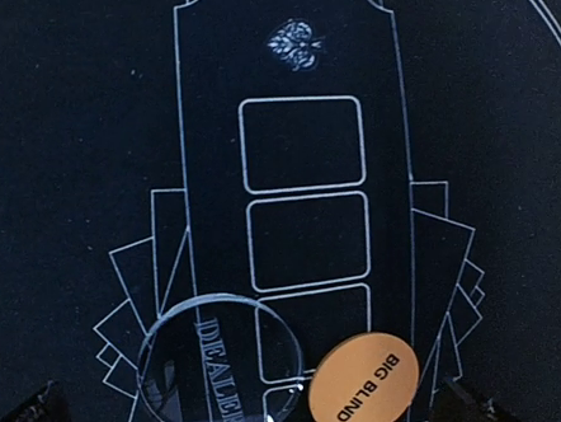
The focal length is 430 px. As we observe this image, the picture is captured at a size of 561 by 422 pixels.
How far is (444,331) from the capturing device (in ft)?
0.575

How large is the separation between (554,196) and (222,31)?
17.4 cm

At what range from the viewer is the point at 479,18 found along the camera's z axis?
0.555 ft

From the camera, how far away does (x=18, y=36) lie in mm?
125

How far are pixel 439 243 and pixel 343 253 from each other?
44 millimetres

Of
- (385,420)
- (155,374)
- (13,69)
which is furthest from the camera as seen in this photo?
(385,420)

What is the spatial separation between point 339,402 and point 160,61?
146mm

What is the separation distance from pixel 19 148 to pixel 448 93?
168mm

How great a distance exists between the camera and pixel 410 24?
16.1 cm

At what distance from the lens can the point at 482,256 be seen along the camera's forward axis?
177 millimetres

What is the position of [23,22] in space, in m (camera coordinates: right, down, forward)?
(-0.092, -0.067, 0.125)

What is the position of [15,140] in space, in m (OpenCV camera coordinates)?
(-0.091, -0.024, 0.128)

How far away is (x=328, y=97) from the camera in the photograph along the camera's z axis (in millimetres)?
154

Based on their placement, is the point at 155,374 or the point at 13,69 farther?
the point at 155,374

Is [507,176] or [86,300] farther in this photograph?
[507,176]

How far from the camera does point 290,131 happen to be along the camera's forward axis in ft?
0.497

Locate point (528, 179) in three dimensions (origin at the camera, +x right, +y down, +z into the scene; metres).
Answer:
(0.118, -0.013, 0.182)

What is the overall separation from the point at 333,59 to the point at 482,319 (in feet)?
0.435

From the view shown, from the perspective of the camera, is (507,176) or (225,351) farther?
(507,176)

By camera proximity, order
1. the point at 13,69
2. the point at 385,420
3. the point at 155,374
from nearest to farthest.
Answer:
the point at 13,69
the point at 155,374
the point at 385,420

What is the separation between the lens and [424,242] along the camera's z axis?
16.9cm

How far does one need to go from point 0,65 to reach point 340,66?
4.96 inches

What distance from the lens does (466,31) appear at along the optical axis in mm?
168
